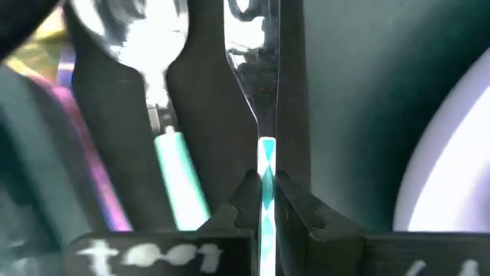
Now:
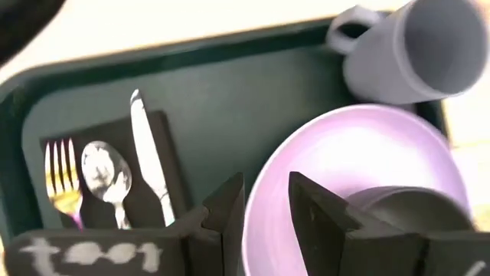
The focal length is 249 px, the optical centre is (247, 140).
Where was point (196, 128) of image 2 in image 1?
out of view
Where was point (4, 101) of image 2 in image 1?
out of view
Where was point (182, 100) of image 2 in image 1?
out of view
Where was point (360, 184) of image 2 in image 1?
out of view
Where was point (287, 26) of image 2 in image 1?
out of view
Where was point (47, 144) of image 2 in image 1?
out of view
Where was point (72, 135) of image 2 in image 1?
out of view
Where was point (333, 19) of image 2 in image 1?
out of view
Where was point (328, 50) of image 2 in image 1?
out of view
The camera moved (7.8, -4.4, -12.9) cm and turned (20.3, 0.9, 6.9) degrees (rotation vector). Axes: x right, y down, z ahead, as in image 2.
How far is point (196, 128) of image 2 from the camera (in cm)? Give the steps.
Match in image 1: out of view, so can't triangulate
Estimated depth ~ 25.6 cm
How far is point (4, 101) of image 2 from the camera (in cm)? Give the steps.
Match in image 1: out of view, so can't triangulate
Estimated depth ~ 22.1 cm
